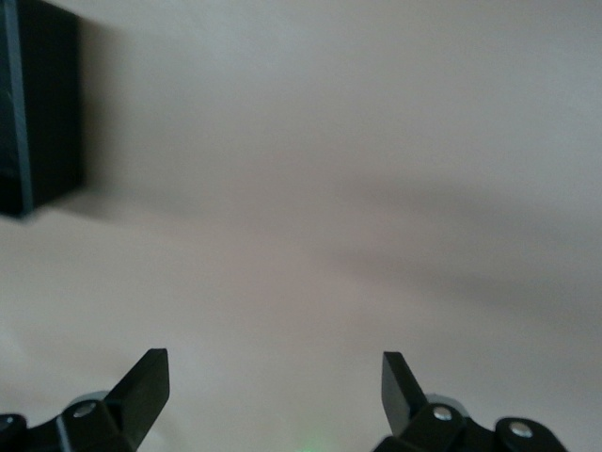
[request] What does the arm have to do, in the gripper's frame, to bring its fingertips to the black box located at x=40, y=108? Measure in centimetres.
[reply] The move is 27.6 centimeters to the left, 16.2 centimeters up and 25.7 centimeters forward.
